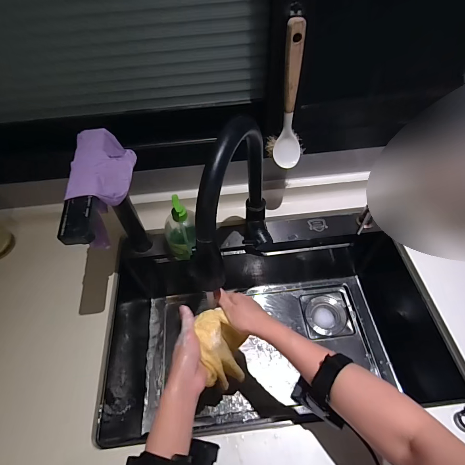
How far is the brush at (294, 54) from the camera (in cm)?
51.5
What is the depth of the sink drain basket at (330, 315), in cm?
84.9
